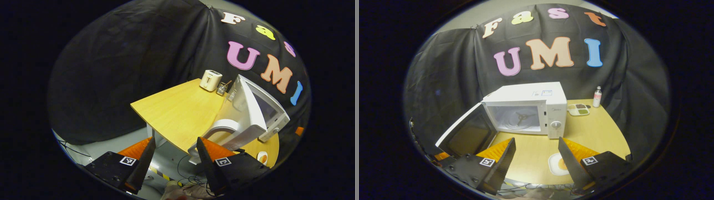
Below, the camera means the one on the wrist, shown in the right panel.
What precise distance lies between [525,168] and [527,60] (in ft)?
2.71

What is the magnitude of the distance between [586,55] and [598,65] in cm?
14.1

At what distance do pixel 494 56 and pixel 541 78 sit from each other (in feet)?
1.75

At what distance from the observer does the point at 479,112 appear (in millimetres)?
380

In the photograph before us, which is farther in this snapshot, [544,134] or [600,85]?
[600,85]

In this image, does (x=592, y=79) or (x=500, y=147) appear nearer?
(x=500, y=147)

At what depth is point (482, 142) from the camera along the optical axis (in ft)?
1.21

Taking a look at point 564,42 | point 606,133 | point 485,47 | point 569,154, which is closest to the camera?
point 569,154

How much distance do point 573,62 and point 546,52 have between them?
0.768 feet

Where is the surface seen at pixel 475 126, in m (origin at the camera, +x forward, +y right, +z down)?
(0.347, -0.300, 0.134)

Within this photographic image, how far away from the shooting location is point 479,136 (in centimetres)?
35.4

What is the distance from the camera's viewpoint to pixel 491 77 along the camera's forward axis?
0.81m

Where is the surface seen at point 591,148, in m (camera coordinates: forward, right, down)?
(0.316, 0.268, 0.259)

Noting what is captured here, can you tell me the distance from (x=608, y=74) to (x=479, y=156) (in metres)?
0.94

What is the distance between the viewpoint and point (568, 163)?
8.2 centimetres

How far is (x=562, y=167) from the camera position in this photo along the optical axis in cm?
26.3

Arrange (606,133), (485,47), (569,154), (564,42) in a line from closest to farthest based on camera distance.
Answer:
(569,154) < (606,133) < (564,42) < (485,47)

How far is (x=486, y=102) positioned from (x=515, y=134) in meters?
0.28

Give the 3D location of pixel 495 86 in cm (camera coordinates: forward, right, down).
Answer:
(85.4, -43.4, -19.4)

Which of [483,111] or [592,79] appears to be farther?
[592,79]

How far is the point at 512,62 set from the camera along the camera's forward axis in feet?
2.28

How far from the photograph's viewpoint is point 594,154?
0.07m

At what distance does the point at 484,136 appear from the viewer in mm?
393
